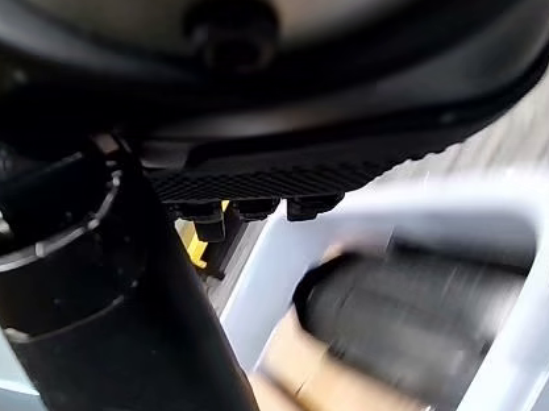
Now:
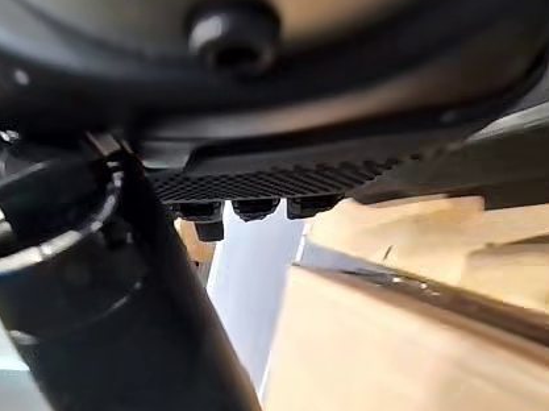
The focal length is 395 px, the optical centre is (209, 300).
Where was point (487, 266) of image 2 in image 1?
[338, 405]
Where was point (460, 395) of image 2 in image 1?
out of view
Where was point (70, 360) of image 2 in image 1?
on the gripper
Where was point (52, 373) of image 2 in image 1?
on the gripper
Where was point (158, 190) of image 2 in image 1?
on the gripper
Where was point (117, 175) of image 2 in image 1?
on the gripper
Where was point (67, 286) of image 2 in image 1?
on the gripper
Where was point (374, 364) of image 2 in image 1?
out of view
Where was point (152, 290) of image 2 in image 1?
on the gripper
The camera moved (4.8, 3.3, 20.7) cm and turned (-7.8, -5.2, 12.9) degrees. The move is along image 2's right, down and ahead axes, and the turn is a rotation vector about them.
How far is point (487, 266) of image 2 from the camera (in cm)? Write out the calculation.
In image 1: (338, 405)
Lens distortion: small
Corrected for the turn = (338, 405) rotated by (7.8, 5.2, -12.9) degrees = (390, 317)
Shift in x = 390 - 487 = -97 px
Pixels from centre = 390 - 209 = 181 px
Depth = (focal length * move right - pixels from centre * move ahead) / shift = (395 * 4.8 - 181 * 20.7) / (-97) = (1896 - 3746.7) / (-97) = -1850.7 / (-97) = 19.1 cm
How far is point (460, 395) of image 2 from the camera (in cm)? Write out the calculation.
In image 1: out of view, so can't triangulate
Depth by eye: about 19.3 cm
